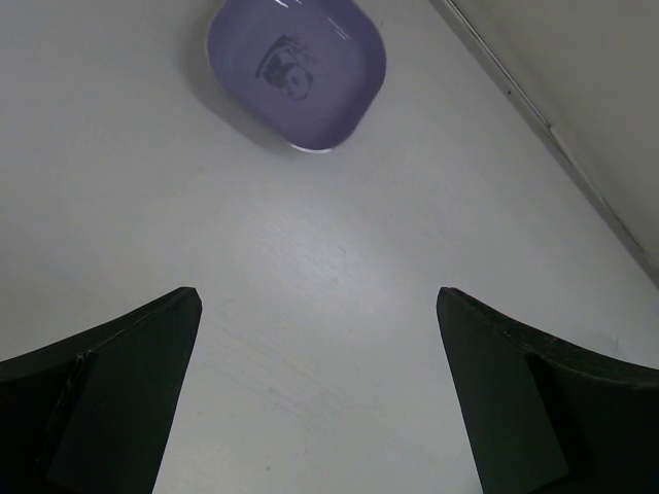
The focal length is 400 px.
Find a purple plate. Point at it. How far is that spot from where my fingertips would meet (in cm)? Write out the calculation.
Where the fingertips would meet: pixel (316, 296), depth ≈ 14.9 cm
Purple plate: pixel (303, 62), depth ≈ 36.6 cm
Forward = object depth − fingertip depth = 36.6 − 14.9 = 21.7 cm
Right of the fingertips ≈ -2.1 cm
Down from the fingertips ≈ -19.0 cm
Total distance = √(forward² + right² + down²) = √(21.7² + (-2.1)² + (-19.0)²) = 28.9 cm
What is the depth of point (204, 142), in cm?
33.6
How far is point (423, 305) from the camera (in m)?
0.433
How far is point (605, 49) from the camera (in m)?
0.392
